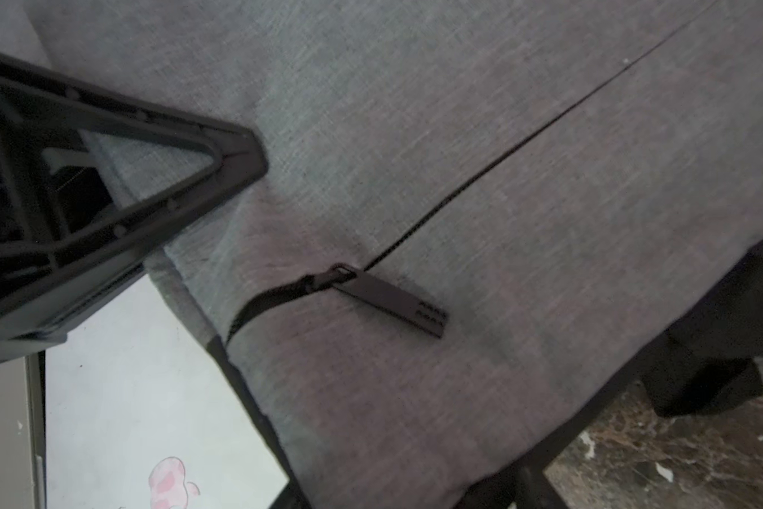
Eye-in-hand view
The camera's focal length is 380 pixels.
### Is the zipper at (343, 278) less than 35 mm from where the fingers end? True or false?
false

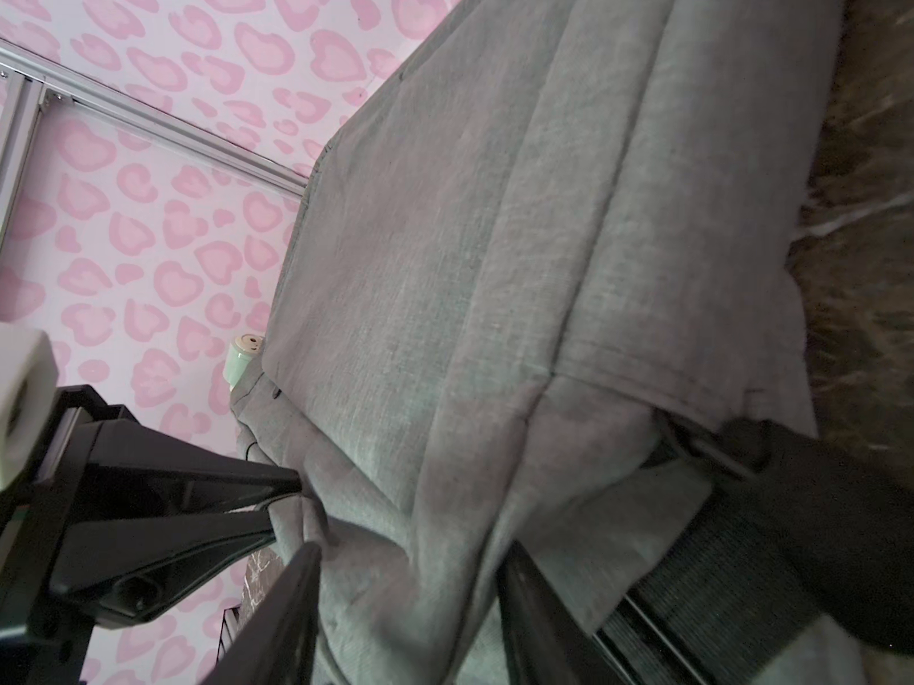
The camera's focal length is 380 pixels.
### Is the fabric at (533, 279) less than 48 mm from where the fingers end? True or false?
false

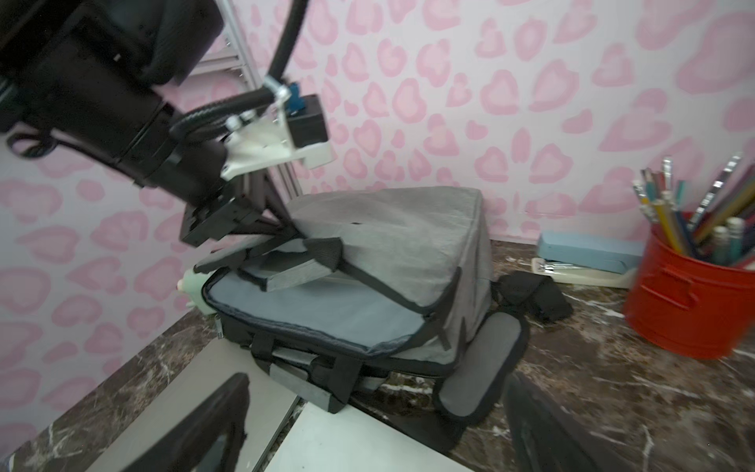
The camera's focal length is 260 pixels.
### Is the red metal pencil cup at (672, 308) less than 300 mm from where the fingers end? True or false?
false

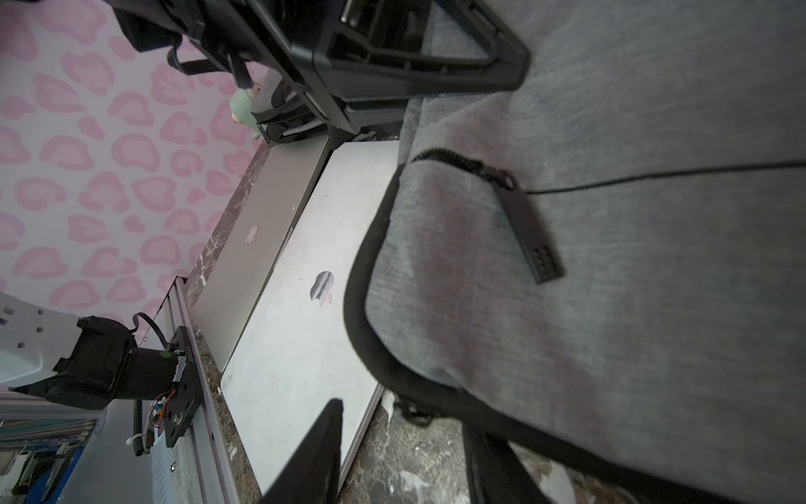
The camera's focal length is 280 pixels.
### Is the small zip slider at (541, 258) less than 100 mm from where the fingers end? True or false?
true

